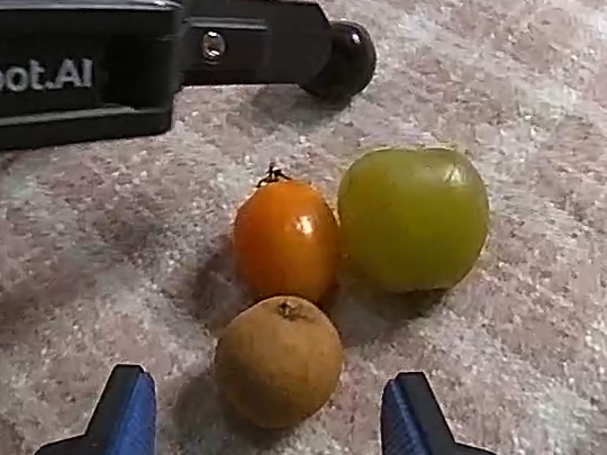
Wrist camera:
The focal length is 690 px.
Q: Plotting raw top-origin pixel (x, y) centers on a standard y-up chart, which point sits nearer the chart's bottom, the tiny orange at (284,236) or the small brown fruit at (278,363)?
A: the tiny orange
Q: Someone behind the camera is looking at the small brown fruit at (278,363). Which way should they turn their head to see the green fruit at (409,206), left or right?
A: right
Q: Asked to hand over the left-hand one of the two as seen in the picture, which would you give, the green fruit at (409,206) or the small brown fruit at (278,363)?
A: the small brown fruit
